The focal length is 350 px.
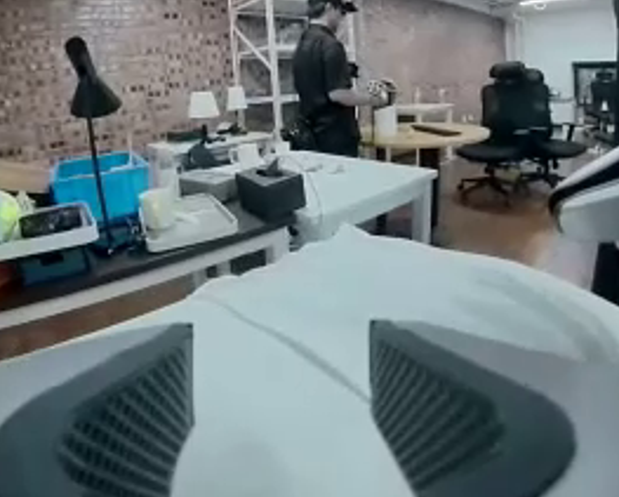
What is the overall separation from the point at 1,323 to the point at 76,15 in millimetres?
2574

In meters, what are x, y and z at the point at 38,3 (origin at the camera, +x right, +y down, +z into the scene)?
(-1.983, -1.681, 1.736)

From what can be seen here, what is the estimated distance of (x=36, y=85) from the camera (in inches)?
77.12

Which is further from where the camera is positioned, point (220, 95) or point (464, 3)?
point (464, 3)

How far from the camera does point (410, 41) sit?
4.253 m

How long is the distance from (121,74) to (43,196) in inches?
77.08

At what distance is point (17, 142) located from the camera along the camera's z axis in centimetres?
201.6

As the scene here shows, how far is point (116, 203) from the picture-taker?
96.0 centimetres

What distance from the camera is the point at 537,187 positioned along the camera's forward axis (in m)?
3.238

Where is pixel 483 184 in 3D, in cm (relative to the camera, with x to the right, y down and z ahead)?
(168.4, -54.9, 327.3)

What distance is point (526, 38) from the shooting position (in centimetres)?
502.8

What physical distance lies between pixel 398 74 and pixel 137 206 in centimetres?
425.4

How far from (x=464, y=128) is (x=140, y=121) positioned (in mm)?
2455

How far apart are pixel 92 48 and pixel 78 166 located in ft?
5.551

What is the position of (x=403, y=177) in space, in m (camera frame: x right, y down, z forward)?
(0.329, -0.235, 1.211)

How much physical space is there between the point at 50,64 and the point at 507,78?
3.984 m

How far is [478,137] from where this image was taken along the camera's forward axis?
1970 millimetres

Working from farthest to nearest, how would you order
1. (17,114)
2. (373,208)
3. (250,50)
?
(250,50) > (17,114) > (373,208)

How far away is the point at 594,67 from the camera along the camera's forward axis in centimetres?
474.4

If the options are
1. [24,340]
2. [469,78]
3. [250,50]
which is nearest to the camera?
[24,340]

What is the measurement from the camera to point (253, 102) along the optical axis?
2.763 m

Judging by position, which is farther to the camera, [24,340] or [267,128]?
[267,128]
